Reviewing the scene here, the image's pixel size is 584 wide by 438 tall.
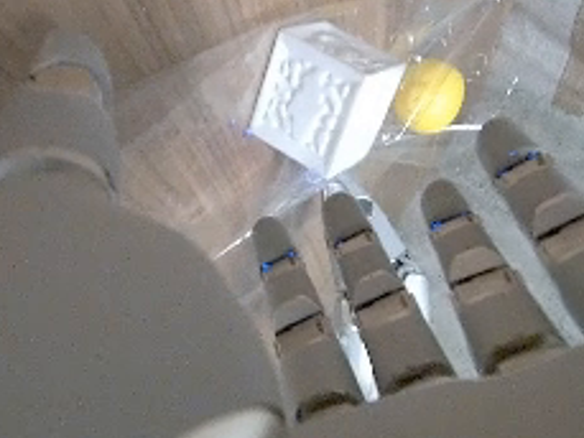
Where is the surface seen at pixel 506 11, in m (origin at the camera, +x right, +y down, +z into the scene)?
(0.285, -0.256, 0.800)

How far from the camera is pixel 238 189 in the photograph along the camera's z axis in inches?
13.53

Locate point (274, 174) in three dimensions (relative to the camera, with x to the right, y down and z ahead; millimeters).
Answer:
(-13, -26, 377)

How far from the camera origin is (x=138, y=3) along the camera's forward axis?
194mm

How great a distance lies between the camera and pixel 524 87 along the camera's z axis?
36.05 inches

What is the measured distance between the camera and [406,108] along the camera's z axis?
492 mm

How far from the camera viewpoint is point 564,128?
916 mm

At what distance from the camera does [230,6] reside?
24.2 centimetres

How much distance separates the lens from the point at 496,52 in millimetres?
884

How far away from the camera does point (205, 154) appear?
0.939ft

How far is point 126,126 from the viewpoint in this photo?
0.716ft
